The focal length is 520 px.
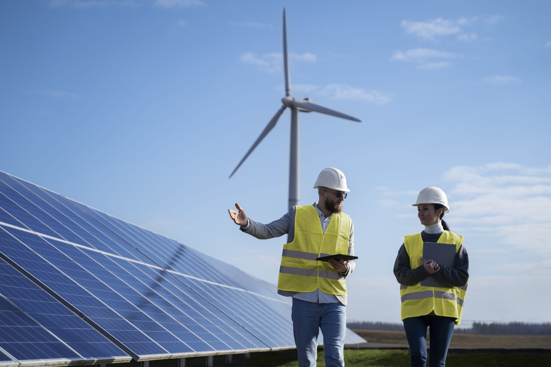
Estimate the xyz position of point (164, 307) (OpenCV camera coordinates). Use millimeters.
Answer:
(-2534, 2838, 11852)

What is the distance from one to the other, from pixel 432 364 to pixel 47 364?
481 centimetres

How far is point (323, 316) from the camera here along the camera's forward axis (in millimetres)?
6320

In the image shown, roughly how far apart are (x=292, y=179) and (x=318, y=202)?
67.1ft

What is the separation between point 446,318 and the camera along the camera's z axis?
642 cm

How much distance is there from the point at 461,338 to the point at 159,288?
3723 cm

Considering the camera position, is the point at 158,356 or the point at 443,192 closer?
the point at 443,192

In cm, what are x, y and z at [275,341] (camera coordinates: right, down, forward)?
(0, 481, 1580)

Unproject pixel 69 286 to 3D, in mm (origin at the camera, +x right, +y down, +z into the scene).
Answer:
(-3789, 1894, 9562)

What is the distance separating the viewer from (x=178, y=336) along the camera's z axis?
10492 mm

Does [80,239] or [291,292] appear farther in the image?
[80,239]

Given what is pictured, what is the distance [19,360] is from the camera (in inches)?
244

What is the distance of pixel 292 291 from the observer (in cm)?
641

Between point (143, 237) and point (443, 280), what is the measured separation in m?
14.5

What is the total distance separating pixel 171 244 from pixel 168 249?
1.88 metres

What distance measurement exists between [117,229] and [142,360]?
9636 mm

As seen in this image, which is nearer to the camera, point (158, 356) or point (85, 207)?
point (158, 356)

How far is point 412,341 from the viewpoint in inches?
254

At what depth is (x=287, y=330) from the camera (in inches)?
760

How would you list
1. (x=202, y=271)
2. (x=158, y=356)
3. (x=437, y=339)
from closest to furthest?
1. (x=437, y=339)
2. (x=158, y=356)
3. (x=202, y=271)

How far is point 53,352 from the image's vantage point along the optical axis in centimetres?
688

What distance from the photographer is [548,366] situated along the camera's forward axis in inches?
773

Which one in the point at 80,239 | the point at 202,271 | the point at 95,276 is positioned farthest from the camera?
the point at 202,271
